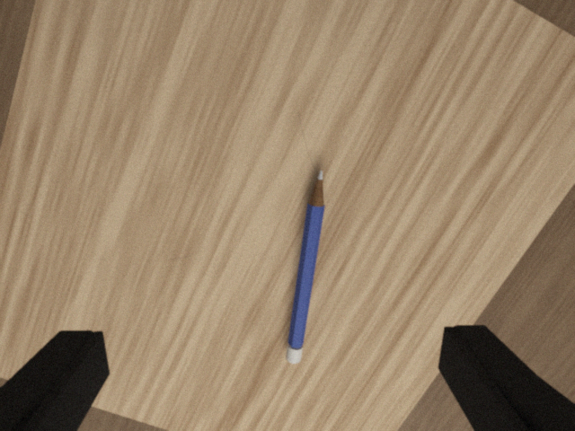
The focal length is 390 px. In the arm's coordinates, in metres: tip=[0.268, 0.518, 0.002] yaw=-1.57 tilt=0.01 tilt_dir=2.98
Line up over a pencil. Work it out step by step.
Pencil: pixel (305, 272)
Going straight down, the gripper lands at: (275, 230)
Gap right in the image ~ 0.014 m
Gap up in the image ~ -0.019 m
Image right, in the arm's axes = (cos(yaw), sin(yaw)) = (cos(-1.57), sin(-1.57)) = (0.001, -1.000)
Image up, in the arm's axes = (-sin(yaw), cos(yaw)) = (1.000, 0.001)
Move = gap right * image right + gap up * image up = 0.014 * (0.001, -1.000) + (-0.019) * (1.000, 0.001) = (-0.019, -0.014) m
New position = tip + move = (0.268, 0.518) + (-0.019, -0.014) = (0.249, 0.504) m
Length of the move = sqrt((-0.019)**2 + (-0.014)**2) = 0.024 m
Already lined up (within 0.02 m)? 0.024 >= 0.02, so no
